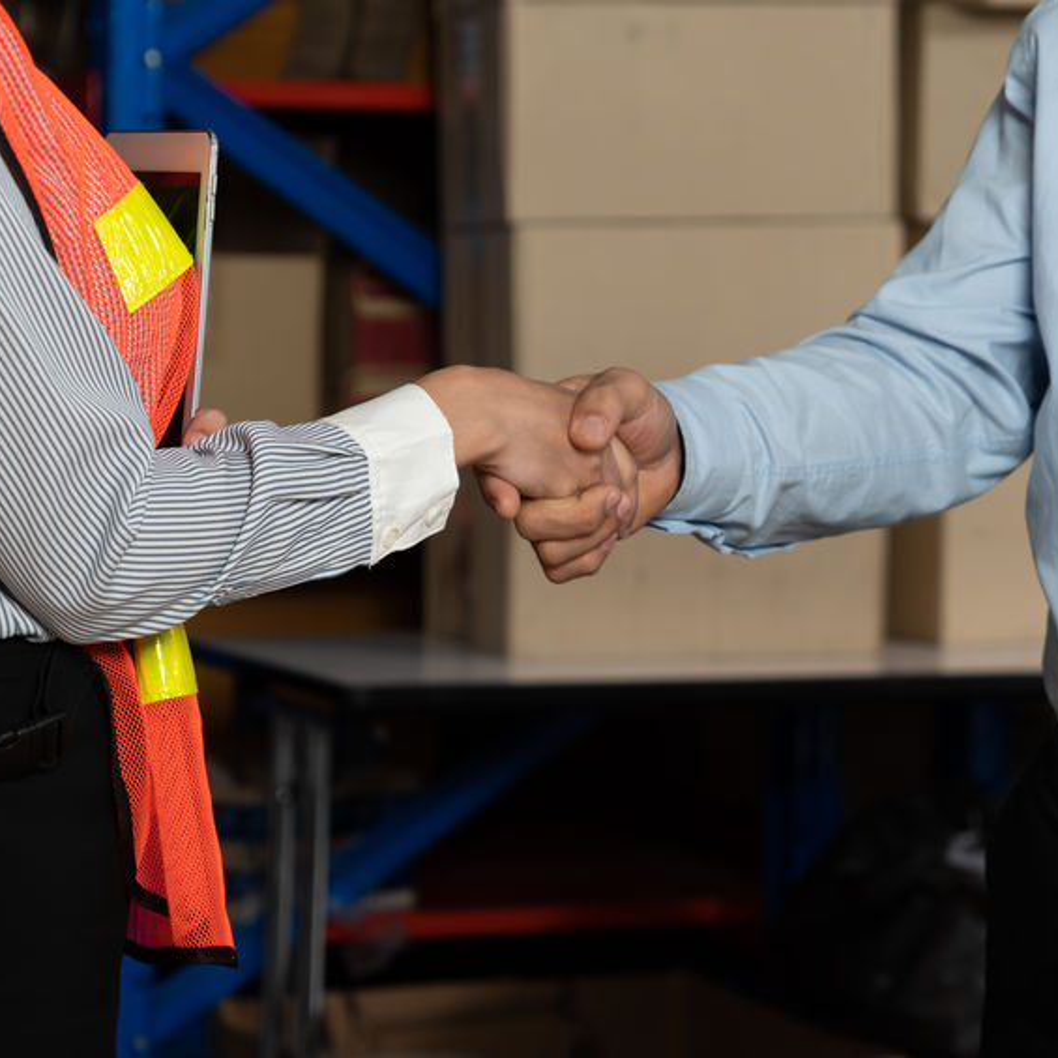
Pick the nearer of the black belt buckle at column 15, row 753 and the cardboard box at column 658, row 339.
The black belt buckle sits closer.
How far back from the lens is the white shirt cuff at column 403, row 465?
Looks like 170.7 centimeters.
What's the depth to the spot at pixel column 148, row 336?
Around 167.2 centimeters.
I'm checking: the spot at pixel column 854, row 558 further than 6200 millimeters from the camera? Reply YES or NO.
NO
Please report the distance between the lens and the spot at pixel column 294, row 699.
The depth is 308.8 centimeters.
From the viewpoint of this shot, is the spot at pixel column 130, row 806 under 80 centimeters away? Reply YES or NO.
NO
